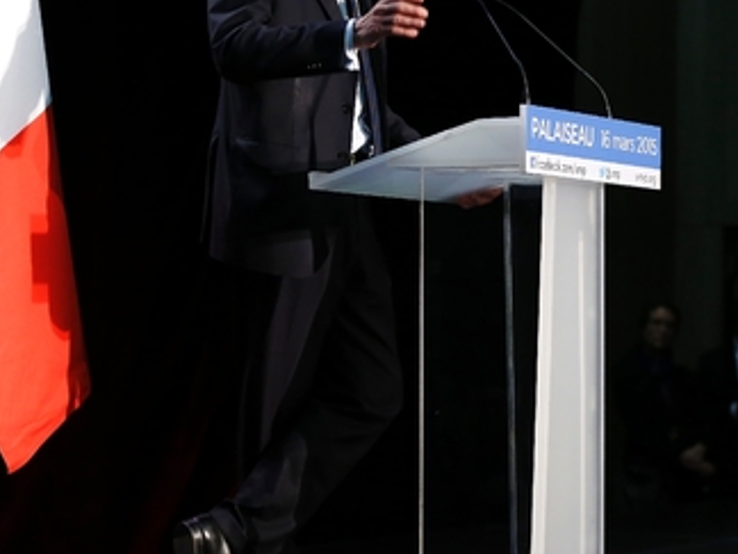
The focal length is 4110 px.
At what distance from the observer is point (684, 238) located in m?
21.8

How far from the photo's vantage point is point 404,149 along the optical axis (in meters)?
6.01

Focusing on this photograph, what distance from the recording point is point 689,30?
2214 centimetres

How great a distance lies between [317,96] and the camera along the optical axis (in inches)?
269

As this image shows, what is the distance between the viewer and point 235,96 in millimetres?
6867

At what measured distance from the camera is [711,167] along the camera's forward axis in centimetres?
2190

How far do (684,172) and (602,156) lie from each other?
628 inches

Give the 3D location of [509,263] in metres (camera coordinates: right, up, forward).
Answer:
(0.21, 0.02, 6.22)

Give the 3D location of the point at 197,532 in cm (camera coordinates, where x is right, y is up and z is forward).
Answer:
(-27, -41, 657)

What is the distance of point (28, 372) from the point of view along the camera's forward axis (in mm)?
7236

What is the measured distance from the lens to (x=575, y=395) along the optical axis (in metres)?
6.23

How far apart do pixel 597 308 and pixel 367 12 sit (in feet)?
2.46

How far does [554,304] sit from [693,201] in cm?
1583

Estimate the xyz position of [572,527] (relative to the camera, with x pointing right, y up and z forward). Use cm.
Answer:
(31, -38, 623)

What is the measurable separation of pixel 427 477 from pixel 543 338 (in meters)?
0.31

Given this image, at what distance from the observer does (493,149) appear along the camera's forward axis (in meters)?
5.93

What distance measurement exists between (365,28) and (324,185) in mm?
302
